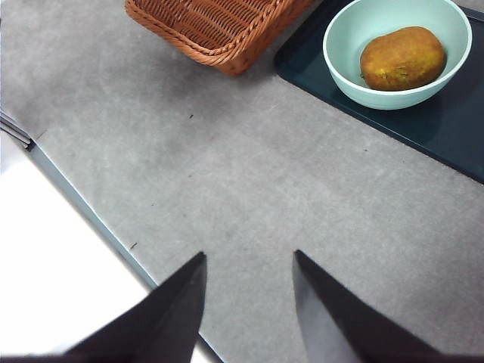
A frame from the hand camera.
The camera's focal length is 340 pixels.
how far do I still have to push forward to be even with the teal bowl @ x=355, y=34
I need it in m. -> 0.268 m in the pointing direction.
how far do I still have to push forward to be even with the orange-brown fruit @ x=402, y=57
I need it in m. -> 0.212 m in the pointing direction.
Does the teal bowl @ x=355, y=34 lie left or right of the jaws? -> Hmm, right.
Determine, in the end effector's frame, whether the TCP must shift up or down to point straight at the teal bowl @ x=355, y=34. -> In gripper coordinates, the vertical direction toward the teal bowl @ x=355, y=34 is up.
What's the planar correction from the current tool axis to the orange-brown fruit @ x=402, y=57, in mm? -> It's 134 mm right and 64 mm up in the gripper's frame.
